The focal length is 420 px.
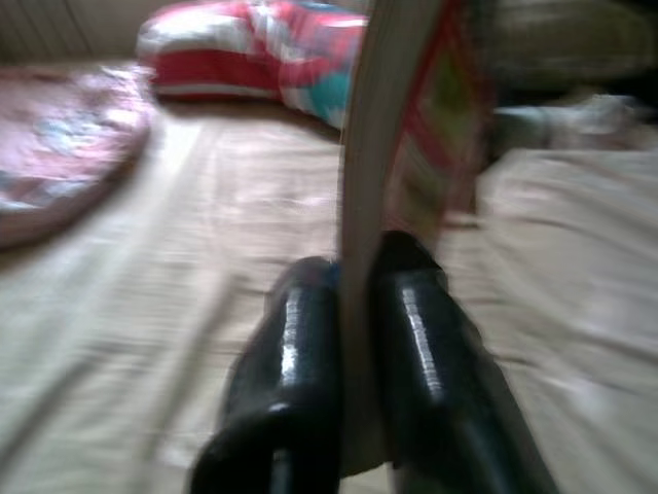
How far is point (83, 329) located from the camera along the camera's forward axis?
52.1cm

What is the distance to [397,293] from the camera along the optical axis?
6.8cm

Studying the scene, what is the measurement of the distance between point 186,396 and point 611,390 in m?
0.394

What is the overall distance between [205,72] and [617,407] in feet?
3.174

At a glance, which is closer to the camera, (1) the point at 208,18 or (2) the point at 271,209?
(2) the point at 271,209

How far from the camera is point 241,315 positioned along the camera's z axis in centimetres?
52.0

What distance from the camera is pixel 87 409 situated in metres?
0.438

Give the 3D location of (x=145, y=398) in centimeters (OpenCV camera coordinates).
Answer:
(-19.4, 16.8, 44.2)

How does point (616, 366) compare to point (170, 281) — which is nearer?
point (616, 366)

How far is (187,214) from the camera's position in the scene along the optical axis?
69.3cm

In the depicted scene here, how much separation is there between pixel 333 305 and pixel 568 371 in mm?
371

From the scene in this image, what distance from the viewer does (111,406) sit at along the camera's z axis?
0.438 metres

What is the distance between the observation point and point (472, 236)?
1.904ft

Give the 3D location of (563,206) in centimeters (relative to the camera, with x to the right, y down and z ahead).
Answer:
(26.4, -4.0, 45.3)

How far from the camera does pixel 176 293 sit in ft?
1.832

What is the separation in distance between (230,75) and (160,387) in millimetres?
726

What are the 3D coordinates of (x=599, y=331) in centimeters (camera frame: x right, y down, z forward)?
(23.3, 7.6, 34.6)

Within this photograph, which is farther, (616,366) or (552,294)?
(552,294)

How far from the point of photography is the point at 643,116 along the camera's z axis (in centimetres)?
74.3

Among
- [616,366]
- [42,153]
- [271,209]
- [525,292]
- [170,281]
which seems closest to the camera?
[616,366]

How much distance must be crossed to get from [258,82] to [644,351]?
2.777 ft

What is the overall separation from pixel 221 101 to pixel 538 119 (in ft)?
2.321

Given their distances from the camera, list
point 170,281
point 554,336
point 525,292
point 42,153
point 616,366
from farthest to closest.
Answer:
1. point 42,153
2. point 170,281
3. point 525,292
4. point 554,336
5. point 616,366
